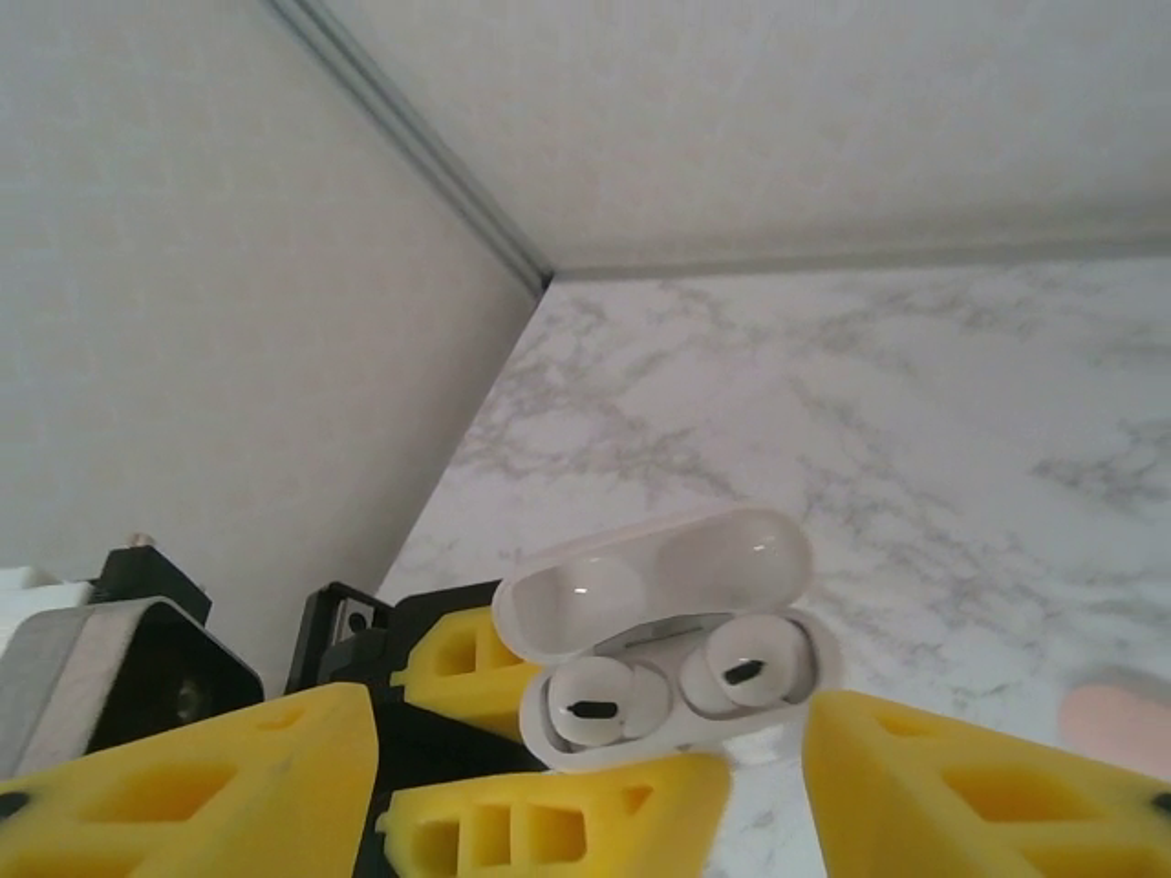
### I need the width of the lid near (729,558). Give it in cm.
Roughly 1.8 cm

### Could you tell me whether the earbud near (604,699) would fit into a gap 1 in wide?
Yes

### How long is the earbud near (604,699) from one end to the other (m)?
Roughly 0.021 m

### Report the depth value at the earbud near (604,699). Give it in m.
Roughly 0.127 m

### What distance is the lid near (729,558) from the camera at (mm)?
Roughly 131 mm

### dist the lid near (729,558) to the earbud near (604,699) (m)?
Roughly 0.033 m

